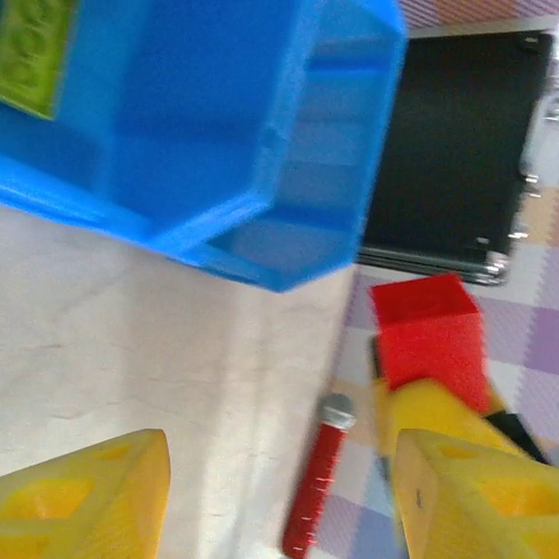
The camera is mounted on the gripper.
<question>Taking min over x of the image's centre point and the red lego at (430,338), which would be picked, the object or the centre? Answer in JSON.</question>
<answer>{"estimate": "the centre"}</answer>
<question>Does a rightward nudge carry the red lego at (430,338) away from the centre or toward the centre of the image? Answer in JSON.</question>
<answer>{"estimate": "away from the centre"}</answer>
